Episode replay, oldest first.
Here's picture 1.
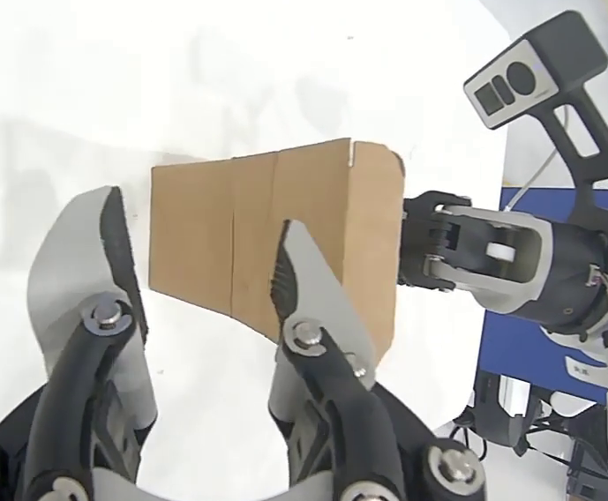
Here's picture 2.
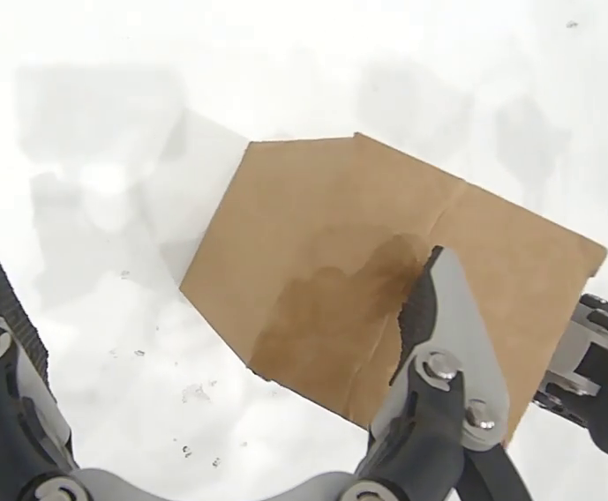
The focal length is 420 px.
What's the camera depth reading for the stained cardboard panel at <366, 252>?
The depth is 12.8 cm.
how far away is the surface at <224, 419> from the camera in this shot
About 22.6 cm from the camera.
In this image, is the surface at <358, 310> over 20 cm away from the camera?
no
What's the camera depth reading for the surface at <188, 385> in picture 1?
29.8 cm.
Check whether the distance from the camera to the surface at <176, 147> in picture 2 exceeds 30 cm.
no
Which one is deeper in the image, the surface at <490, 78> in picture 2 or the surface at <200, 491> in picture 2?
The surface at <490, 78> in picture 2, I'd say.
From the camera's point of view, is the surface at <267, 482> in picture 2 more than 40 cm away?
no
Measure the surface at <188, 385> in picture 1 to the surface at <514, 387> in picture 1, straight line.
Close to 251.1 cm.
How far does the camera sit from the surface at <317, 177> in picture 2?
About 14.4 cm from the camera.
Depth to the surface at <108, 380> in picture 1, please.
7.6 cm from the camera.
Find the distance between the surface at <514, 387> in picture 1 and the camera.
Roughly 243.9 cm from the viewpoint.
